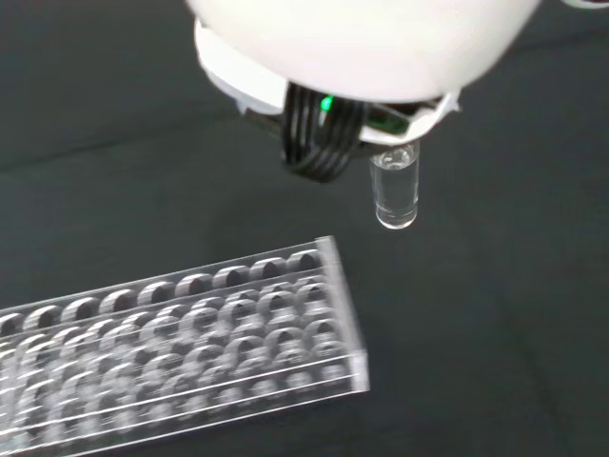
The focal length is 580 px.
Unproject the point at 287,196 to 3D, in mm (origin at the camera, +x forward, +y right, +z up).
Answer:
(481, -16, 27)

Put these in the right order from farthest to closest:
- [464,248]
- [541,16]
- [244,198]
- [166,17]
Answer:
[166,17] → [541,16] → [244,198] → [464,248]

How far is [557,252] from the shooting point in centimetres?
43.2

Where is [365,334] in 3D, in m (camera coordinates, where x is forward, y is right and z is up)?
(0.409, 0.041, -0.074)

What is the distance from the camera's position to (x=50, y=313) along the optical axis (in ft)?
1.41

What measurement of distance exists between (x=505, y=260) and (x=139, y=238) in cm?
28.5

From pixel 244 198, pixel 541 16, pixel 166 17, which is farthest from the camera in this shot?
pixel 166 17

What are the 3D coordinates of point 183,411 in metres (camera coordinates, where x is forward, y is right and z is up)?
(0.389, -0.082, -0.121)

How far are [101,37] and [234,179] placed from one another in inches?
9.72

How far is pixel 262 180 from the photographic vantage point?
49.2 cm

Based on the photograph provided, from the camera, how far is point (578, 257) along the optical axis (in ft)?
1.40

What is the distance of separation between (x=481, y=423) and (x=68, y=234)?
344mm

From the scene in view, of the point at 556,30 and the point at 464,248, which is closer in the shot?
the point at 464,248

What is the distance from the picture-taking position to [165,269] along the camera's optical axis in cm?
45.3

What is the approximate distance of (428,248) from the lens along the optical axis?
44.3 centimetres

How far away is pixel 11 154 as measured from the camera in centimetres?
53.1

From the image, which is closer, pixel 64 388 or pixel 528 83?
pixel 64 388

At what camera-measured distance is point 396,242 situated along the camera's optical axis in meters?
0.45

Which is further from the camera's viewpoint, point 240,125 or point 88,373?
point 240,125

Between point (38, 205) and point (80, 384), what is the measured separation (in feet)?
0.57

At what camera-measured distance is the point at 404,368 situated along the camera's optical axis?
394 millimetres

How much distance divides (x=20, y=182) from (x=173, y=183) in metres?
0.14

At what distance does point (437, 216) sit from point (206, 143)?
21.3cm
